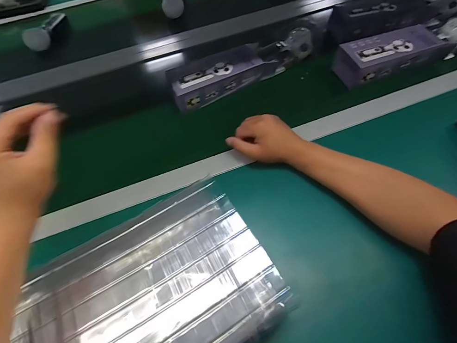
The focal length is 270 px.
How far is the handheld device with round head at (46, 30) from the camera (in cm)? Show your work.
Edge pixels: (22, 41), (66, 16)
True size ≈ 14.6 cm
Size in pixels = sqrt((66 - 22)^2 + (41 - 16)^2) = 51 px
Depth = focal length * true size / size in pixels = 270 * 14.6 / 51 = 77.3 cm
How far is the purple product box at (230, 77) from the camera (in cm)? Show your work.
Edge pixels: (174, 99), (279, 61)
True size ≈ 23.6 cm
Size in pixels = sqrt((279 - 174)^2 + (99 - 61)^2) = 112 px
Depth = focal length * true size / size in pixels = 270 * 23.6 / 112 = 56.9 cm
